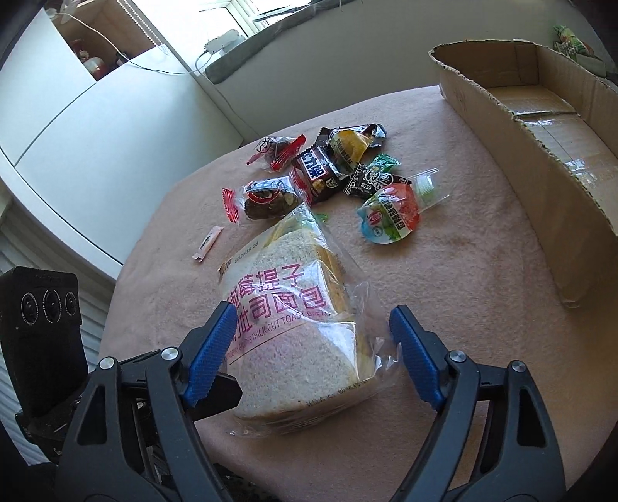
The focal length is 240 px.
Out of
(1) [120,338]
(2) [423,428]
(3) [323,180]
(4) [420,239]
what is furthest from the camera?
(1) [120,338]

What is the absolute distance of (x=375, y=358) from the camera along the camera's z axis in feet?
0.262

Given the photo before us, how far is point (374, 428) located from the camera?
0.086m

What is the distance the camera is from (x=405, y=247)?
0.447 feet

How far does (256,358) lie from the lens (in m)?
0.099

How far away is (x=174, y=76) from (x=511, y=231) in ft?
2.868

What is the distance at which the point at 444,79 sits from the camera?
0.492 feet

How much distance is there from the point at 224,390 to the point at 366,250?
0.115 m

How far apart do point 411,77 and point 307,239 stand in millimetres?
662

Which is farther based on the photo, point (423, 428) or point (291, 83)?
point (291, 83)

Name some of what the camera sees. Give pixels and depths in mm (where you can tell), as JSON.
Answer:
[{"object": "cardboard box", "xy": [541, 128]}, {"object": "desk", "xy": [483, 270], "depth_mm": 103}, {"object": "bagged bread", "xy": [294, 332], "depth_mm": 93}]

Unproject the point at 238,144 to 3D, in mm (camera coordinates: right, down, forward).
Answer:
(-264, -366, 796)

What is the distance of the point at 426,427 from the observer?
75 millimetres

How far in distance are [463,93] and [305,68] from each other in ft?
1.935

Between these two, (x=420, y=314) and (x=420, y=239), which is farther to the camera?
(x=420, y=239)

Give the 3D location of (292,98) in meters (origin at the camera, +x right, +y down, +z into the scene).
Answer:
(-0.055, -0.451, 0.642)

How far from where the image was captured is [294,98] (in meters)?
0.641

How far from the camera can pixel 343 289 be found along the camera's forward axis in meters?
0.115
